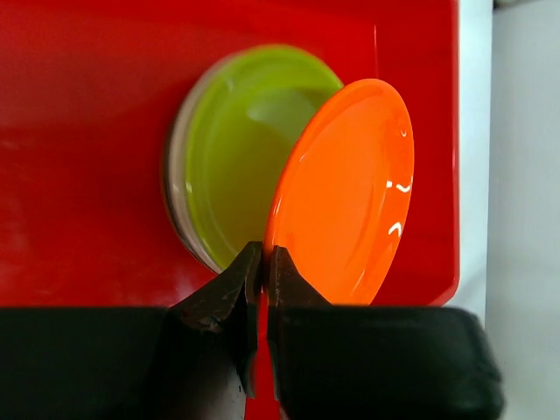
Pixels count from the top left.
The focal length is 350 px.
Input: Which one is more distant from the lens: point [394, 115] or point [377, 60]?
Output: point [377, 60]
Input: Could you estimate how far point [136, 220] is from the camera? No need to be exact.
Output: 203 millimetres
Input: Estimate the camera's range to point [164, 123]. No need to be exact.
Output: 209 millimetres
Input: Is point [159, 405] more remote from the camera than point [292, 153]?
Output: no
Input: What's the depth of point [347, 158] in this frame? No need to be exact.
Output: 190 millimetres
